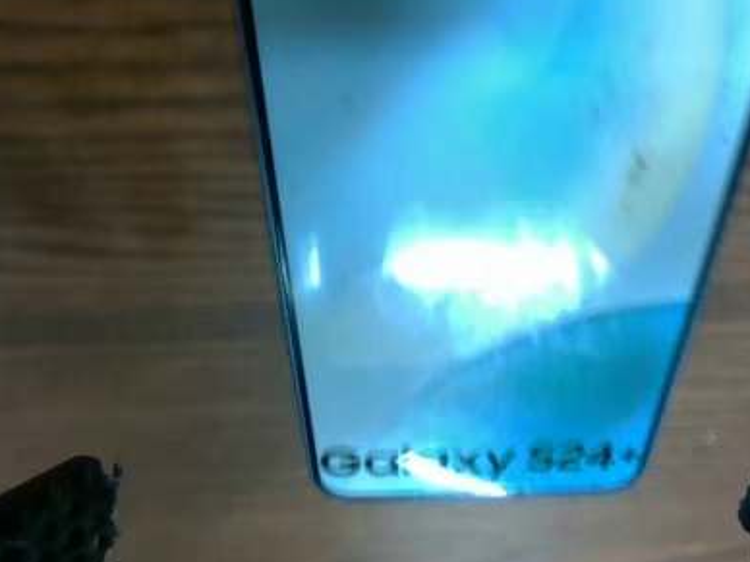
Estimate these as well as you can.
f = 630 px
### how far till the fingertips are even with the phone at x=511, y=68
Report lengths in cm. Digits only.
2.2

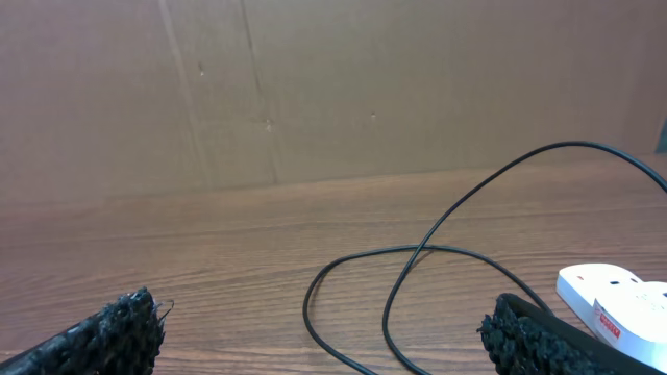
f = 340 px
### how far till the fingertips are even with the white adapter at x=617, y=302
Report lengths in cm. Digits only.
11.9

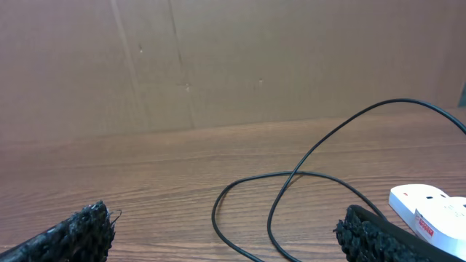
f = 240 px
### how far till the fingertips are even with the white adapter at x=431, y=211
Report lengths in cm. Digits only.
11.9

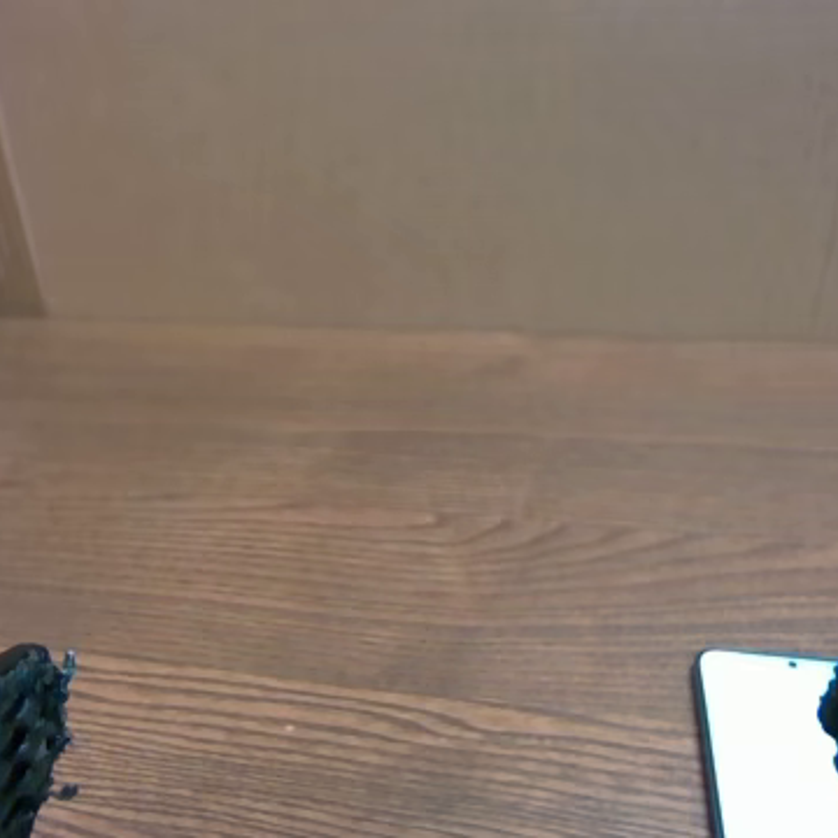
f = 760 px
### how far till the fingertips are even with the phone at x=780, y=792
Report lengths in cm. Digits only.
10.6

